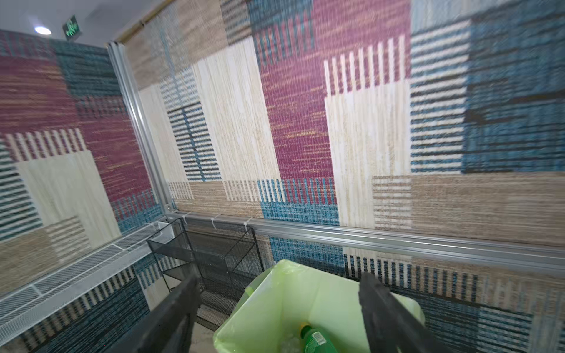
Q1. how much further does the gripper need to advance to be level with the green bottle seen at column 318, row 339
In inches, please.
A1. 6.6in

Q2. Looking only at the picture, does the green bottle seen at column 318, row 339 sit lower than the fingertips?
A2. yes

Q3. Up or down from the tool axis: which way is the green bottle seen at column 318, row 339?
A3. down

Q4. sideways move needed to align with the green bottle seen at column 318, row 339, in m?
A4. 0.081m to the right

